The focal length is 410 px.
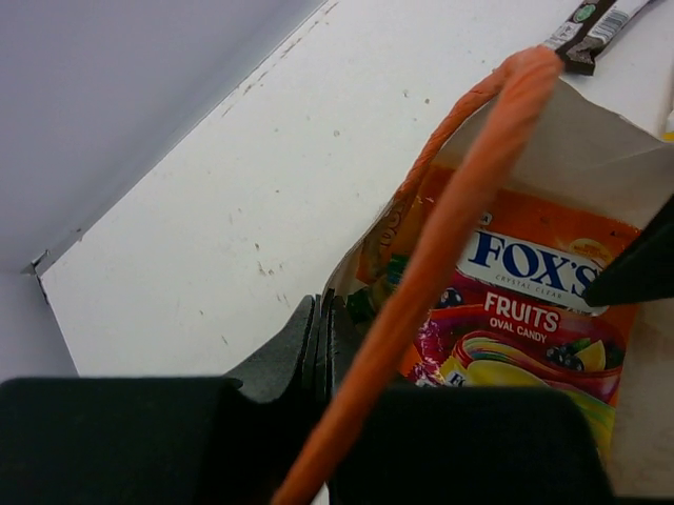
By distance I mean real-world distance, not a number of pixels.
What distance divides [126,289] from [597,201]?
21.34 inches

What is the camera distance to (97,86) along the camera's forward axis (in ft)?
1.60

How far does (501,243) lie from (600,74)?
29.0cm

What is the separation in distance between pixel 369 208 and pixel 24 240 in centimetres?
51.5

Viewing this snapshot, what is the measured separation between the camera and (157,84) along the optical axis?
20.80 inches

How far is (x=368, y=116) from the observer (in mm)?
475

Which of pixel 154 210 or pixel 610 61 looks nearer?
pixel 610 61

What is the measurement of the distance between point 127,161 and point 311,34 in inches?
12.37

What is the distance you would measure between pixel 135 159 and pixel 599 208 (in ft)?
1.91

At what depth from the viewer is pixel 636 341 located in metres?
0.33

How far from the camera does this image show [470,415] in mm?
34

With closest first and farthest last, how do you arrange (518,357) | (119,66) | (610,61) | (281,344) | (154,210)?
(281,344)
(518,357)
(610,61)
(119,66)
(154,210)

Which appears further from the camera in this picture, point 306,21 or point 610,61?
point 306,21

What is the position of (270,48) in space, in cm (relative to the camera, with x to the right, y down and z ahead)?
(-9.9, -27.8, 54.7)

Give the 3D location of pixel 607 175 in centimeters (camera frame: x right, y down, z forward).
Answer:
(13.8, -4.2, 21.3)

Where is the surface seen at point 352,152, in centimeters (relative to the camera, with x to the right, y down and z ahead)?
(1.0, -12.0, 47.3)

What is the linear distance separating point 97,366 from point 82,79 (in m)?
0.36

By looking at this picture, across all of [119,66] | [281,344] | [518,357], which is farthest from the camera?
[119,66]

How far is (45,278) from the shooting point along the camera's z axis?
1.973 feet

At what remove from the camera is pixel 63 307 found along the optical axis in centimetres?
57.8

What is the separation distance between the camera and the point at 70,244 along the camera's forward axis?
0.60 m

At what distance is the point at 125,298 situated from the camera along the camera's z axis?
544 mm
